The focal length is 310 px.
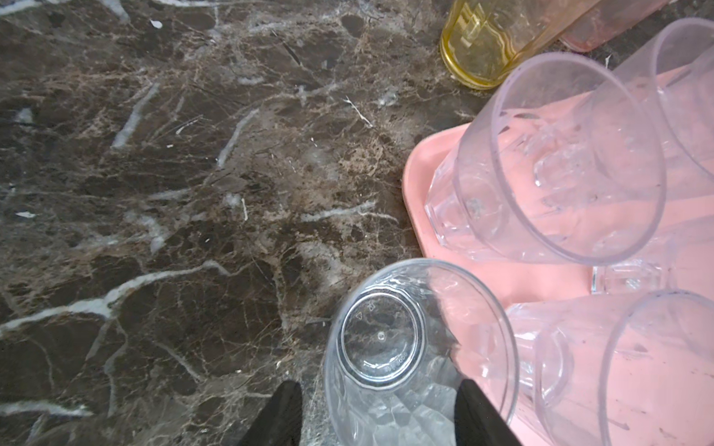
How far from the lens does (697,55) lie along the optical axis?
15.5cm

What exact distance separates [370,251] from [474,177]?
0.280 ft

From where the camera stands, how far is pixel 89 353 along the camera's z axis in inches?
6.35

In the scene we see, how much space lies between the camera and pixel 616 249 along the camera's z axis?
0.116 meters

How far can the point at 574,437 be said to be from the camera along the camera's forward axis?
112 millimetres

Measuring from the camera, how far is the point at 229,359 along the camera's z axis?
0.170 metres

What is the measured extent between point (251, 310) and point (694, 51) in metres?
0.276

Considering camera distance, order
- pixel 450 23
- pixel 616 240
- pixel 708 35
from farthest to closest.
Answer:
pixel 450 23 → pixel 708 35 → pixel 616 240

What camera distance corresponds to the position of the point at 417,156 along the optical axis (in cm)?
19.2

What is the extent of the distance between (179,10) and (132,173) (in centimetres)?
10.1

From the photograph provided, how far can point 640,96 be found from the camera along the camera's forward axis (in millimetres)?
135

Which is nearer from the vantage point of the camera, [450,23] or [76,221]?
[76,221]

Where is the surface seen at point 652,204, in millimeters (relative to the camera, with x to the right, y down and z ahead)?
(125, -7, 121)

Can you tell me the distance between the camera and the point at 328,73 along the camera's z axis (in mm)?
208

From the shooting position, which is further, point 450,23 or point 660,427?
point 450,23

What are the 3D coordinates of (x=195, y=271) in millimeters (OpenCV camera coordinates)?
(-88, 25, 175)

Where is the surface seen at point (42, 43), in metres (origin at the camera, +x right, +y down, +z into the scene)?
(-0.174, -0.093, 0.184)

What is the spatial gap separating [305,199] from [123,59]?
12.8cm

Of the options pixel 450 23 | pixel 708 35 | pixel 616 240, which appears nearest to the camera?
pixel 616 240

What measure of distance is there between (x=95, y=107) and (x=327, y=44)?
14.0cm

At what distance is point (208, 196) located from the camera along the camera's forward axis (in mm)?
183

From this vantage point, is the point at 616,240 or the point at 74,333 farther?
the point at 74,333

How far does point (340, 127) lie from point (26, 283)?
0.179 m
